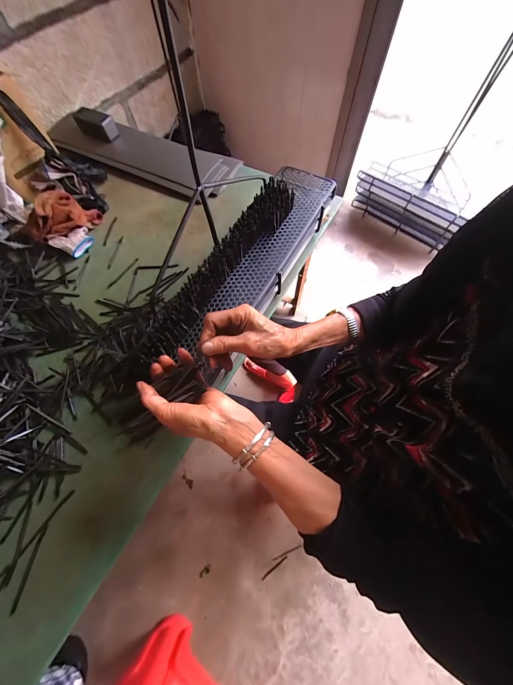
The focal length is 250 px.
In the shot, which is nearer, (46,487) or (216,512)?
(46,487)

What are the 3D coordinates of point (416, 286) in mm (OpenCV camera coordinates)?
(203, -71, 319)

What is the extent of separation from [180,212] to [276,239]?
322 millimetres

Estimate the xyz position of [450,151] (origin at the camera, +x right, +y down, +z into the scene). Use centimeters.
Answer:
(88.1, -86.6, 113.9)

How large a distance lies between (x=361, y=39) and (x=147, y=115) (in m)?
0.995

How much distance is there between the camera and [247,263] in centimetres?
50.6

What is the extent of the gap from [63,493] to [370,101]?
2.006 m

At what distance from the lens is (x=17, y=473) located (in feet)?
1.427

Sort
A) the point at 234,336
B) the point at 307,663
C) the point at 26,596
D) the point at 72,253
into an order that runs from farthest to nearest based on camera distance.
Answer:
the point at 307,663 > the point at 72,253 > the point at 26,596 > the point at 234,336

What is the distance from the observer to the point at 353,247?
139.2 cm

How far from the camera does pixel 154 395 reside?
12.30 inches

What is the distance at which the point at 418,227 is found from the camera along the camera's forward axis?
122.6 centimetres

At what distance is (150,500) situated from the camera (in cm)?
42.8

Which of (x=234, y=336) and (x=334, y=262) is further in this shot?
(x=334, y=262)

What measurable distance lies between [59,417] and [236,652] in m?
0.905

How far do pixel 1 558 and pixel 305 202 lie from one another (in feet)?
2.760

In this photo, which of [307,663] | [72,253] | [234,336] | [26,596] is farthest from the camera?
[307,663]

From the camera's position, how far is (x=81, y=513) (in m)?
0.416

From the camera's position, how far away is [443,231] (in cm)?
117.1

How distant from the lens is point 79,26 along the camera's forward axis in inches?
34.02

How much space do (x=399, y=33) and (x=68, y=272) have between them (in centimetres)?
169.8

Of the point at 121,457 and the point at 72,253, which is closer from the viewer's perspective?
the point at 121,457

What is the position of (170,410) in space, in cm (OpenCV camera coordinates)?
(-10.2, 8.1, 29.7)
